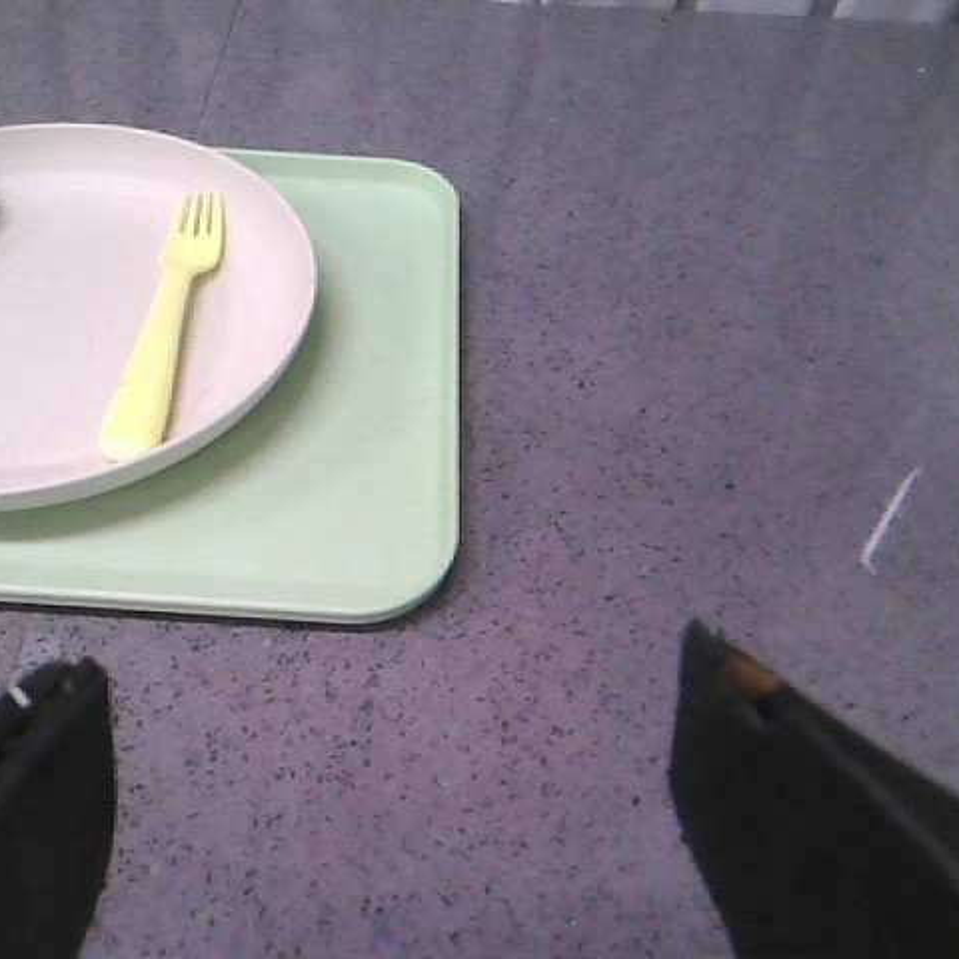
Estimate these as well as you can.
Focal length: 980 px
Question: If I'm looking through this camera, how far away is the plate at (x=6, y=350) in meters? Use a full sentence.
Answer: Looking through the camera, the plate is about 0.390 metres away.

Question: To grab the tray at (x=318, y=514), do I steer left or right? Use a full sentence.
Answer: In the photo, the tray at (x=318, y=514) is found to the left of the gripper.

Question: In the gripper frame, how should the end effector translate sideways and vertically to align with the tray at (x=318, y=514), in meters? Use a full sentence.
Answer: The in-plane displacement from the gripper axis to the tray at (x=318, y=514) amounts to 0.021 metres to the left and 0.066 metres down.

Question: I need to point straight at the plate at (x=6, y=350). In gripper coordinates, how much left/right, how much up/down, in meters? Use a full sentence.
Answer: The sideways and vertical offset from the gripper's axis to the plate at (x=6, y=350) is 0.147 metres to the left and 0.027 metres down.

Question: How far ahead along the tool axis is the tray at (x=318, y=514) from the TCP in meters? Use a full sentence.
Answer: The forward distance from the fingertips along the gripper's axis to the tray at (x=318, y=514) is 0.211 metres.

